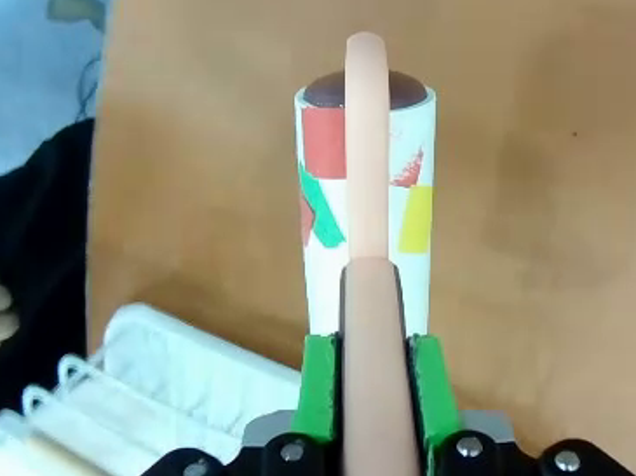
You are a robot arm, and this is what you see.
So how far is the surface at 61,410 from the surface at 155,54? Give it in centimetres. 21.0
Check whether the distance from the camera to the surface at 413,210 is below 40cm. yes
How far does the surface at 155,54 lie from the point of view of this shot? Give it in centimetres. 34.9
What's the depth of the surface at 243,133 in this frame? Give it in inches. 13.5
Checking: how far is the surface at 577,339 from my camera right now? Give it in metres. 0.309
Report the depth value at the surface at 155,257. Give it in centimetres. 40.1
